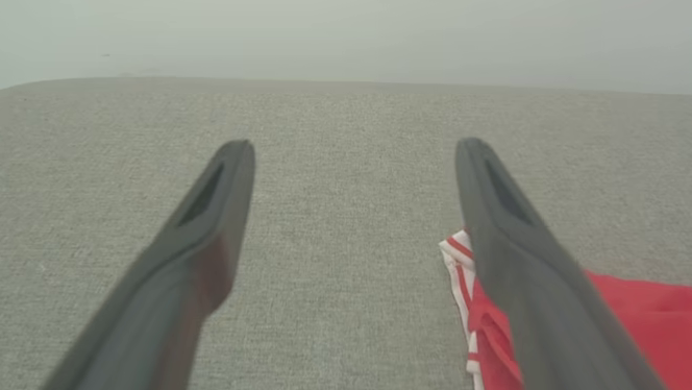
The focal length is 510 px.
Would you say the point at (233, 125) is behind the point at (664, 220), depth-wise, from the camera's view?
Yes

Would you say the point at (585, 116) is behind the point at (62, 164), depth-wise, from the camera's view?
Yes

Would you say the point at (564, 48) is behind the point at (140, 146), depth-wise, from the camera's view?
Yes

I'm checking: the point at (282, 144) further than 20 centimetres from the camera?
Yes

